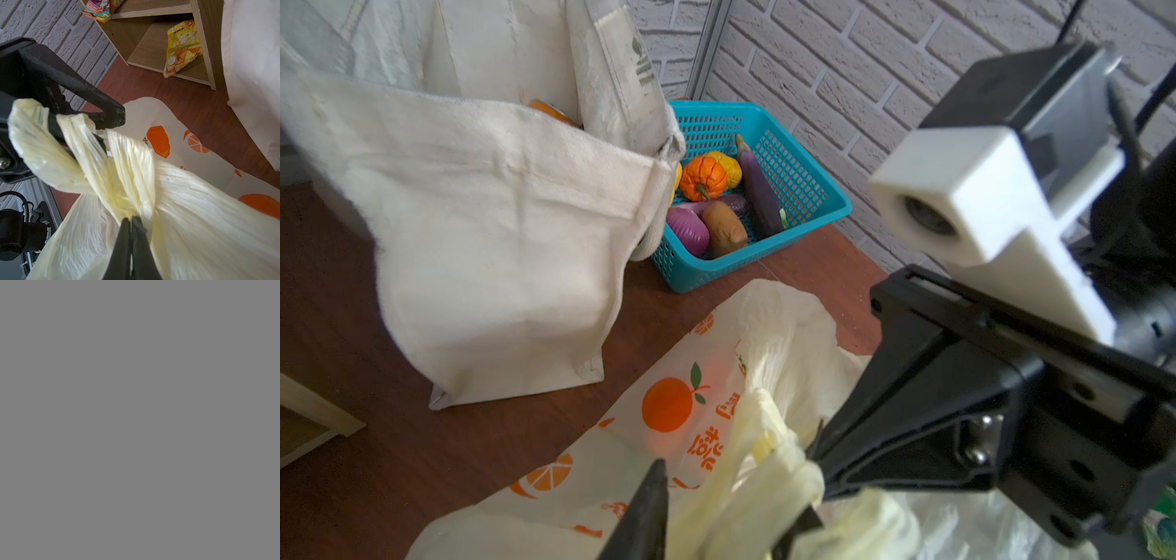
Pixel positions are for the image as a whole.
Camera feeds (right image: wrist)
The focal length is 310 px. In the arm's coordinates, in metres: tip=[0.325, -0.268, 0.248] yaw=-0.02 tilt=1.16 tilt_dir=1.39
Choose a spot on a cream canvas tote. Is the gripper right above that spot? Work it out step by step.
Cream canvas tote: at (498, 218)
Going straight down, the gripper lands at: (621, 527)
Error right in the image ≈ -0.103 m
Error up in the image ≈ 0.108 m
Image right, in the arm's axes = (cos(yaw), sin(yaw)) = (cos(-0.02), sin(-0.02)) = (1.000, -0.020)
Image up, in the arm's axes = (-sin(yaw), cos(yaw)) = (0.020, 1.000)
Move = error right · image right + error up · image up = -0.103 · (1.000, -0.020) + 0.108 · (0.020, 1.000) = (-0.101, 0.110) m
New position = tip + move = (0.325, -0.268) + (-0.101, 0.110) = (0.224, -0.158) m
Length of the move = √((-0.101)² + 0.110²) = 0.149 m
Lined up (within 0.02 m)? 0.149 ≥ 0.02, so no
